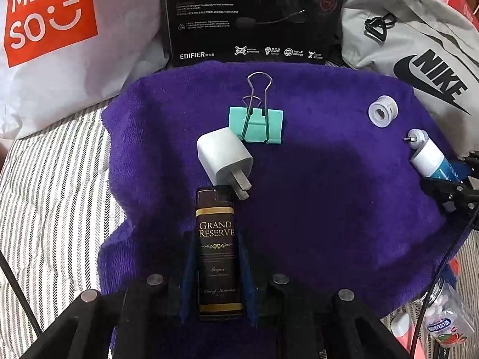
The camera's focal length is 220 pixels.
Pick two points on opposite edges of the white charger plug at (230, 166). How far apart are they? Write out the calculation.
Actual size ≈ 4.8 cm
Edges: (211, 132), (247, 197)
Size in the image = √((247 - 211)² + (197 - 132)²) = 74 px
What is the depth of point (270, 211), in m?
0.138
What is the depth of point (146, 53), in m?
0.193
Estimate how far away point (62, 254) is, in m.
0.125
